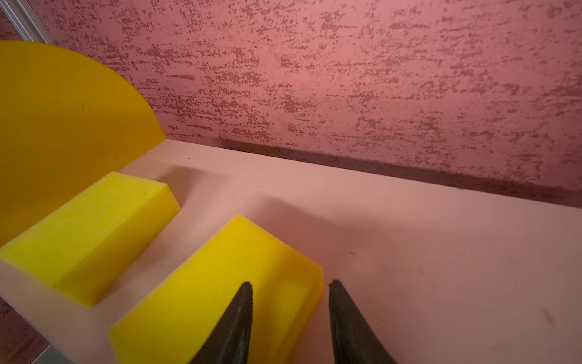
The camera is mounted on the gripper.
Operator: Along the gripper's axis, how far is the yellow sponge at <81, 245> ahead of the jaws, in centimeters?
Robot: 3.9 cm.
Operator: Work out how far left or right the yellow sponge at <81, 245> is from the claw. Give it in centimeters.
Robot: Left by 13.1 cm.
